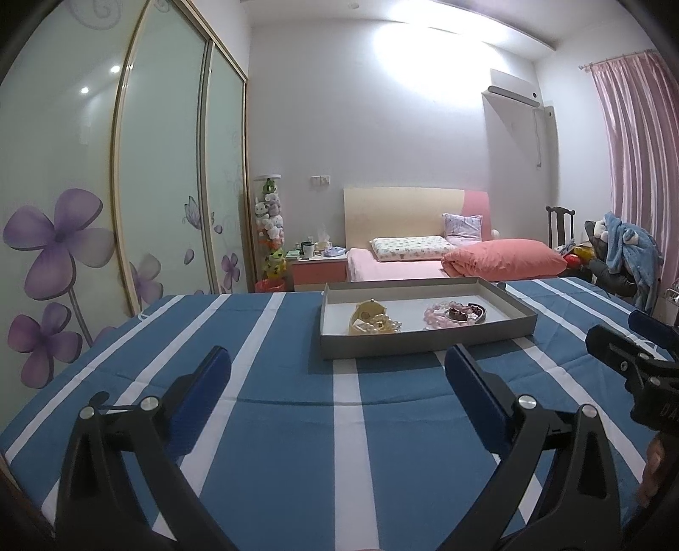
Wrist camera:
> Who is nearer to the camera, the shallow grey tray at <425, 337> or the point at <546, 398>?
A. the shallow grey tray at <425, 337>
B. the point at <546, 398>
B. the point at <546, 398>
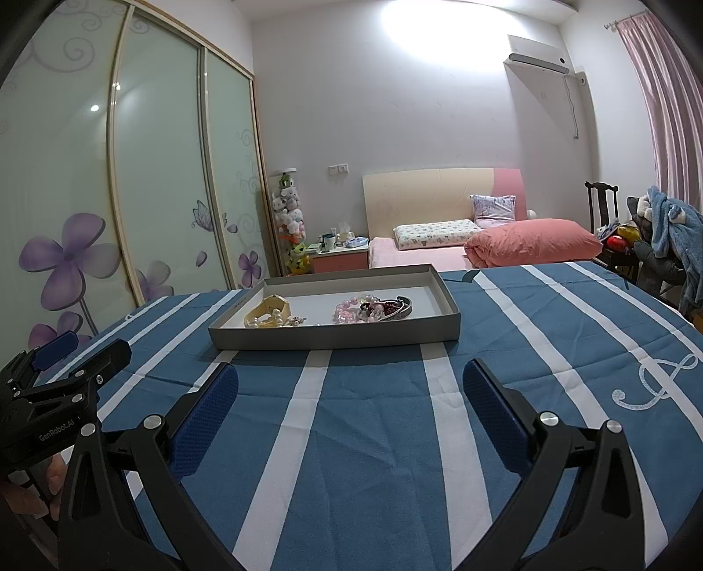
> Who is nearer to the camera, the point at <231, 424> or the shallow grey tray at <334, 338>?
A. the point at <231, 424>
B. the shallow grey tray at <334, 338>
A. the point at <231, 424>
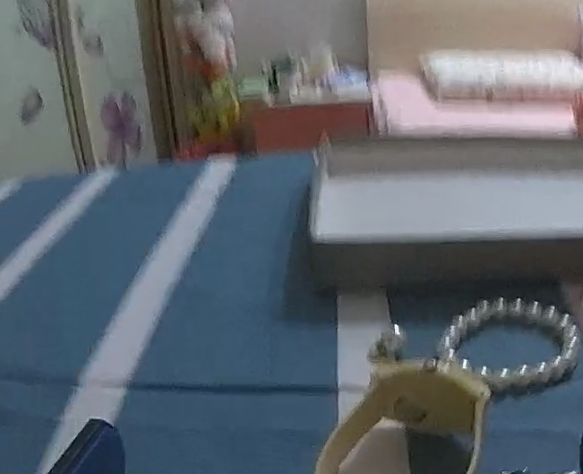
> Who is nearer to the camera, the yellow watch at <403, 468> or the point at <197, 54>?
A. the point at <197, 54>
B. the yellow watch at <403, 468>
B. the yellow watch at <403, 468>
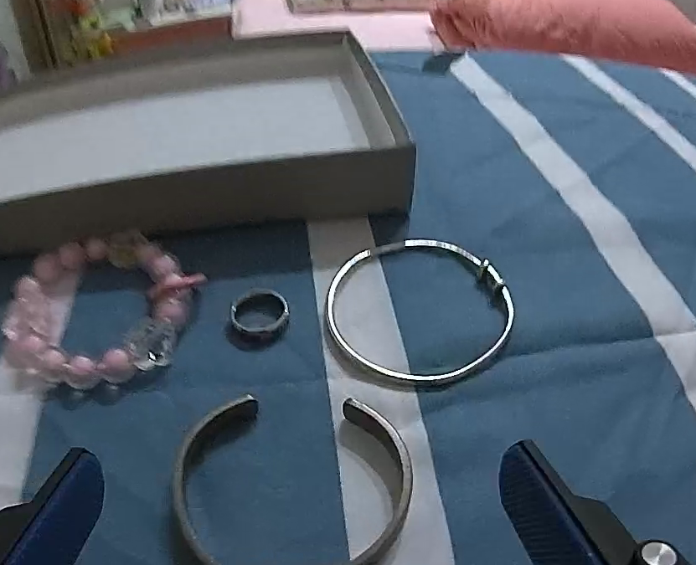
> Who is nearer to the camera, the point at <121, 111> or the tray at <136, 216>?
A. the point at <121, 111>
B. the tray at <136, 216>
B. the tray at <136, 216>
